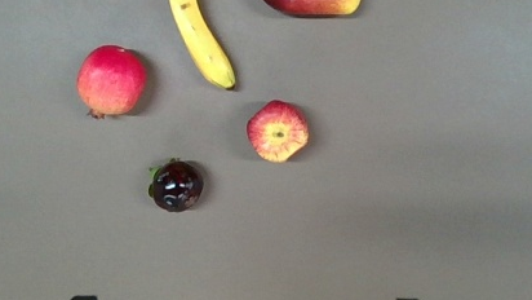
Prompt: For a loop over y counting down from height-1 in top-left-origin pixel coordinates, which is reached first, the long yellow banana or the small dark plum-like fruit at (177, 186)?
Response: The small dark plum-like fruit

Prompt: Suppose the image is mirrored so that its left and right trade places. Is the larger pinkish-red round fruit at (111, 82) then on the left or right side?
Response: Right

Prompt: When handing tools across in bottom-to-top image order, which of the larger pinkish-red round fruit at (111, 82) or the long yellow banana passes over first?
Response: The larger pinkish-red round fruit

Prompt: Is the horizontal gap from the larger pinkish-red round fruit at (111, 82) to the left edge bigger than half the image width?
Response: No

